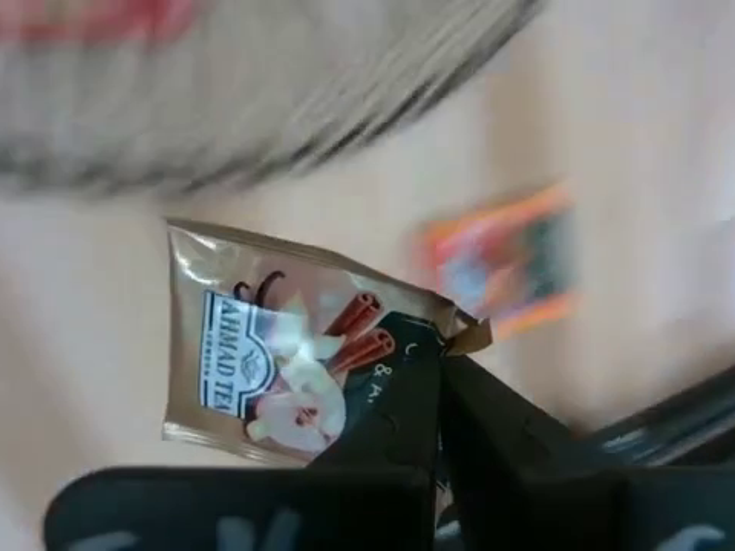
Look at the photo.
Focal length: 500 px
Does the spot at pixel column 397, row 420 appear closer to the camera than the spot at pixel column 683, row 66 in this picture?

Yes

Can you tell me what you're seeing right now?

My black gripper is holding a tan Ahmad Tea sachet by one corner above a pale surface, with a blurry orange packet and part of a large grey, round-edged object behind it.

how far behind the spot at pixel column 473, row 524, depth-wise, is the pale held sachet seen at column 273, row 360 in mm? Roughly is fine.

Approximately 36 mm

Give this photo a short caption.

Gripper holding a tea sachet

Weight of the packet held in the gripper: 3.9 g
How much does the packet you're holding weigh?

The packet I'm holding weighs 3.9 g.

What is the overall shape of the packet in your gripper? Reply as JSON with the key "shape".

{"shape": "roughly rectangular"}

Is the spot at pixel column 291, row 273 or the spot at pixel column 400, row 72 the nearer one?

The spot at pixel column 291, row 273

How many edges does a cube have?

A cube has 12 edges.

